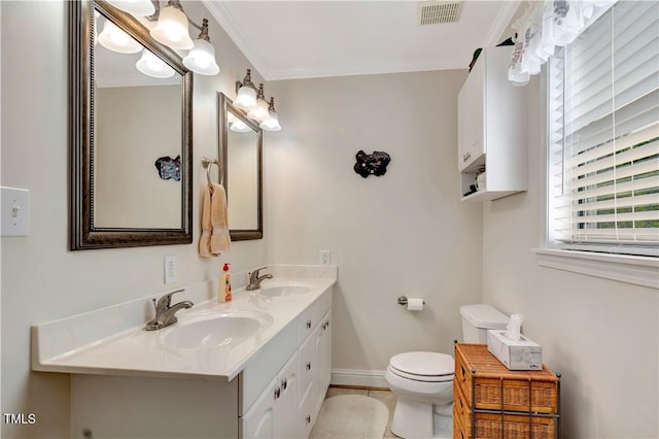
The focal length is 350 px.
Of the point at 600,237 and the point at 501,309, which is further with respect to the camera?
the point at 501,309

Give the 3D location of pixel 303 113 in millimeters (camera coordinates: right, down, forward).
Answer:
(-211, -848, 2781)

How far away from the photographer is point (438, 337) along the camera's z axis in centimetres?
259

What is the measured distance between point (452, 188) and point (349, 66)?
122 centimetres

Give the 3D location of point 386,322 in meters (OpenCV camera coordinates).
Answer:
(0.44, 0.78, 2.65)

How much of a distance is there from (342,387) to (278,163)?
182 centimetres

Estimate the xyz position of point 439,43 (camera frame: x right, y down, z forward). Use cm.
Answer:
(75, -120, 237)

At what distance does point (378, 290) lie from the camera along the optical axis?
266 cm

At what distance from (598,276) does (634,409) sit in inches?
15.8

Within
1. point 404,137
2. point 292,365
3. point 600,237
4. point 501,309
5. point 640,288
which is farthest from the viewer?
point 404,137

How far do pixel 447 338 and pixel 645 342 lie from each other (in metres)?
1.67

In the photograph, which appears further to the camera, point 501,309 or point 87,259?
point 501,309

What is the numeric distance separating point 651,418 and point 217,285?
69.8 inches

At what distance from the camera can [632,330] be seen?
104 cm

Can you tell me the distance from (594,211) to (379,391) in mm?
1947

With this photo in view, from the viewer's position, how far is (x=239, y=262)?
223 cm

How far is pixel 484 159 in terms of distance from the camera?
6.29 feet

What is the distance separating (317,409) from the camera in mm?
2080

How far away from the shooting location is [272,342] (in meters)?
1.25

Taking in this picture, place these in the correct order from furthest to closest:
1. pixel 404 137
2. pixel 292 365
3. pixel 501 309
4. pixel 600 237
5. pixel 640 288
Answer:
pixel 404 137, pixel 501 309, pixel 292 365, pixel 600 237, pixel 640 288

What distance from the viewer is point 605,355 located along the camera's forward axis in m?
1.16

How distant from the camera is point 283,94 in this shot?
9.21 feet
